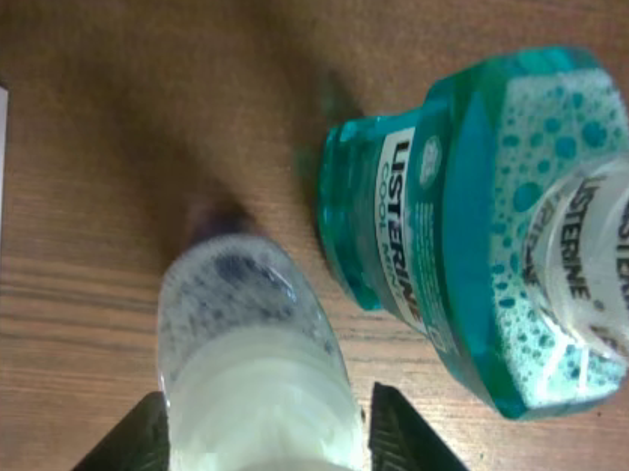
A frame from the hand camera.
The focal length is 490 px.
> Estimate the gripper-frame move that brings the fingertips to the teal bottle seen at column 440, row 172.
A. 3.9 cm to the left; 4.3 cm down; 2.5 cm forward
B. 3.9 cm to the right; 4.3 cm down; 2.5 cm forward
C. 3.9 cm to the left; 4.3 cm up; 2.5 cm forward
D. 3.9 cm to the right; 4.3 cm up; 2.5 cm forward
D. 3.9 cm to the right; 4.3 cm up; 2.5 cm forward
